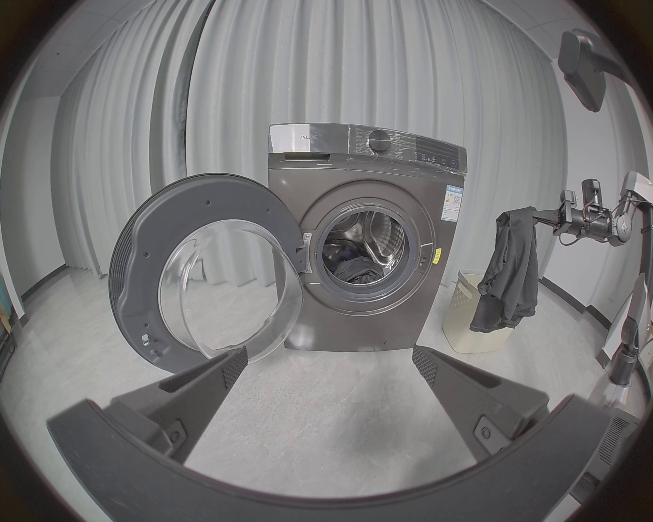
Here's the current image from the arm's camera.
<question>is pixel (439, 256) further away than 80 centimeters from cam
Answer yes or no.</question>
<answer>no</answer>
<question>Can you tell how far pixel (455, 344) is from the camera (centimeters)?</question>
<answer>Its depth is about 68.3 centimeters.</answer>
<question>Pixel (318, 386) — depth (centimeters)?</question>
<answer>Close to 57.6 centimeters.</answer>
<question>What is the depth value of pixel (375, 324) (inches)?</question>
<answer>Looks like 25.4 inches.</answer>
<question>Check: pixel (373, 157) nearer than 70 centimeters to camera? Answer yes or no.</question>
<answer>yes</answer>
